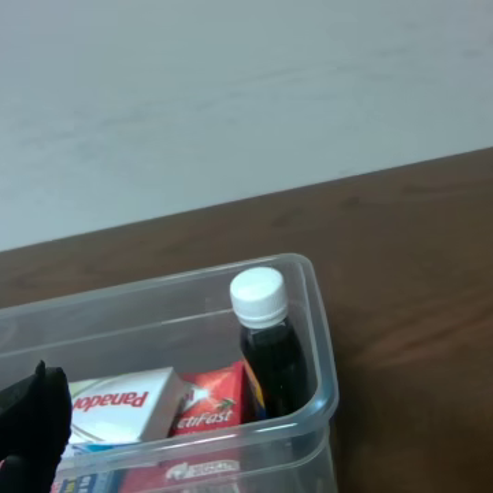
Relative to the gripper, the container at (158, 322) is on the left.
Along where the gripper points, the separation between its tips and the bottle cap is 5 inches.
The along-axis distance from the fingertips to the container works out to 7 inches.
